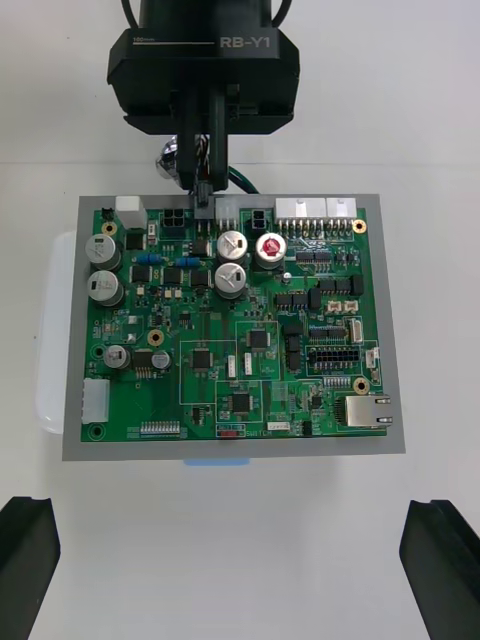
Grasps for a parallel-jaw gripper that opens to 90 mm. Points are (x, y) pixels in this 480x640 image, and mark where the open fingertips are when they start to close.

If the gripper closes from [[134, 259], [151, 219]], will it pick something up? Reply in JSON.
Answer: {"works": false, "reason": "finger_hits_object"}

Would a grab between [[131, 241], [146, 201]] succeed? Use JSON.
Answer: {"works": true}

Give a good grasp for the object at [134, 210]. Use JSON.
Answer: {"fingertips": [[97, 211], [172, 230]]}

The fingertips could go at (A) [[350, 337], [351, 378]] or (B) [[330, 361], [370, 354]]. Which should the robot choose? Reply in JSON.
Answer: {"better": "A", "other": "finger_hits_object"}

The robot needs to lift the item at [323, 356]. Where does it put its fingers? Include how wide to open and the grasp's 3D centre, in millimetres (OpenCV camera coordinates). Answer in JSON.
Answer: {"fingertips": [[331, 332], [334, 383]], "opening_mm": 29, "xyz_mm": [55, 21, 221]}

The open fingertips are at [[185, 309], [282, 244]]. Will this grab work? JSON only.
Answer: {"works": false, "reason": "blocked"}

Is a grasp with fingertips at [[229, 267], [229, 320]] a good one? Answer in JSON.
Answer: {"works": false, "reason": "finger_hits_object"}

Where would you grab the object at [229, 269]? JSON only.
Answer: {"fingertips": [[223, 210], [241, 334]]}

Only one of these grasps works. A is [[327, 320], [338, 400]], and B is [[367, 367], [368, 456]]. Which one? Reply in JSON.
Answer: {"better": "B", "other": "finger_hits_object"}

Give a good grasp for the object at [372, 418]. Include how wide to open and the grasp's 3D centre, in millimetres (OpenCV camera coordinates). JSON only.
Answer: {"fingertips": [[361, 375], [366, 447]], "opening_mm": 38, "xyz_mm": [70, 49, 213]}

